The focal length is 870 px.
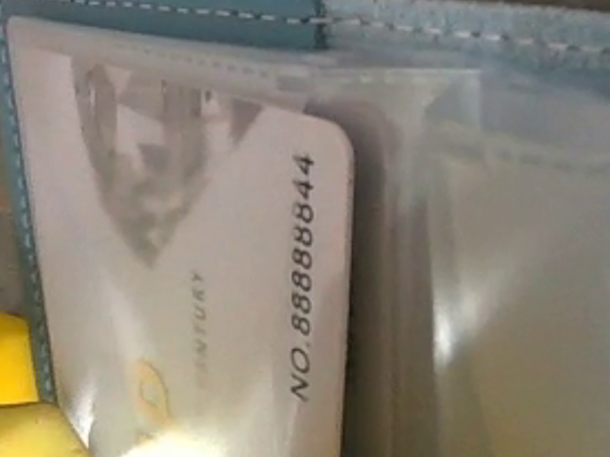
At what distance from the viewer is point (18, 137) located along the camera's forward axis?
114mm

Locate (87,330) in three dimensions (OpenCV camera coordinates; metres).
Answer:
(-0.029, 0.013, 0.115)

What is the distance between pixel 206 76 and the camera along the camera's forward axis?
8.3cm

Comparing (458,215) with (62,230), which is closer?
(458,215)

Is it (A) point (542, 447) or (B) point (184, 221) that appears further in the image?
(B) point (184, 221)

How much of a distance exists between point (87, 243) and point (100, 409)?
0.025 m

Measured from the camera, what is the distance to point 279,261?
82mm

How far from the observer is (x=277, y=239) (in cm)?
8.1

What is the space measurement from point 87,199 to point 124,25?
0.022 metres

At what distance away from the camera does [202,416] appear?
3.90 inches

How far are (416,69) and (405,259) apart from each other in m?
0.016

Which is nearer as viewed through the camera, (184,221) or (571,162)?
(571,162)

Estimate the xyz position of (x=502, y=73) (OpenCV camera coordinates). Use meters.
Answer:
(0.015, -0.012, 0.066)

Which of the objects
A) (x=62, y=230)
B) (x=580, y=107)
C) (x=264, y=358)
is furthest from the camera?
(x=62, y=230)

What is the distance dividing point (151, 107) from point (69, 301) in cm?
3.7

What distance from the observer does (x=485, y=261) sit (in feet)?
0.228

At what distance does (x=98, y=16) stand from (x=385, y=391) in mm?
54

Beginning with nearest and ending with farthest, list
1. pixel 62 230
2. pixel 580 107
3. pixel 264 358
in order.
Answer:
pixel 580 107
pixel 264 358
pixel 62 230

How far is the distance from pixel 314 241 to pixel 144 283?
0.031 m

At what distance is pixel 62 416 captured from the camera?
12.0 cm

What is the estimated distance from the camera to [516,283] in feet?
0.223

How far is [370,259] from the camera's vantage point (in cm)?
7.8

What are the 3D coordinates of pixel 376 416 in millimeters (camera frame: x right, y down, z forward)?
(7, 18, 83)
